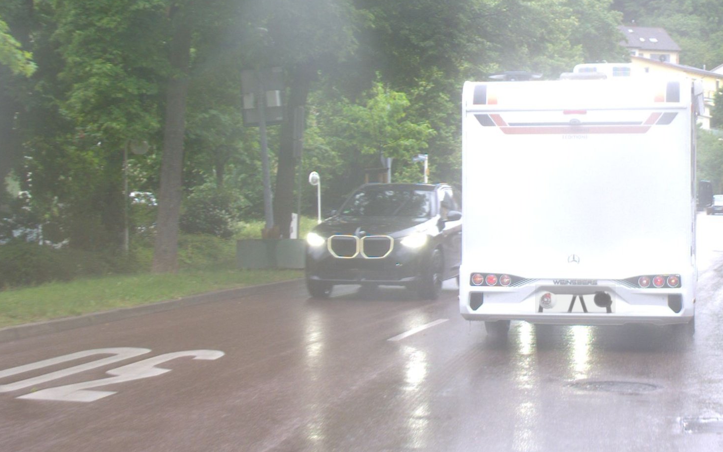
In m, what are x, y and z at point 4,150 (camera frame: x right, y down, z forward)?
(-7.53, -1.60, 35.96)

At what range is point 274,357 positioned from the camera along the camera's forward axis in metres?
15.8

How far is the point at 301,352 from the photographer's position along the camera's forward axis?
16093 millimetres

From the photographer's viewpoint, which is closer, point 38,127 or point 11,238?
point 11,238

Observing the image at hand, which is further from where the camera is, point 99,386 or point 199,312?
point 199,312

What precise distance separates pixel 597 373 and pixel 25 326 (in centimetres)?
582

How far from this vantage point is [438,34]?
1254 inches

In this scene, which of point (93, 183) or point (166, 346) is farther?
point (93, 183)

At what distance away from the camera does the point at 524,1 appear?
3263cm

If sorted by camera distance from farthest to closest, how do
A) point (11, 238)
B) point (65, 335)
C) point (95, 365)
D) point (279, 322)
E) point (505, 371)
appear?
point (11, 238) > point (279, 322) > point (65, 335) > point (505, 371) > point (95, 365)

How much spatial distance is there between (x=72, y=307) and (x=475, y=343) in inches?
206

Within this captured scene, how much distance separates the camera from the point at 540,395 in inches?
509

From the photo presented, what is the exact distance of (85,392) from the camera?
12990 mm

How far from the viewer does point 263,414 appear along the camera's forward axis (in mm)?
11715

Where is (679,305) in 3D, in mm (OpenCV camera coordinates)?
(2934, 726, 15583)

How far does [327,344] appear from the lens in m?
17.0

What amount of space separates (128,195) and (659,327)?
904 inches

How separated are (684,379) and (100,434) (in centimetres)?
652

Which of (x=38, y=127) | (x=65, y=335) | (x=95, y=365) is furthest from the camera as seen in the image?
(x=38, y=127)

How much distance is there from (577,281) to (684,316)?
3.36 ft

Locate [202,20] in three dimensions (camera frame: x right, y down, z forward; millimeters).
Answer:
(-2298, -2959, 24524)

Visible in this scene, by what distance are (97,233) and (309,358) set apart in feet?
62.8

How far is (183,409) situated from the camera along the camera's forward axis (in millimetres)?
12020
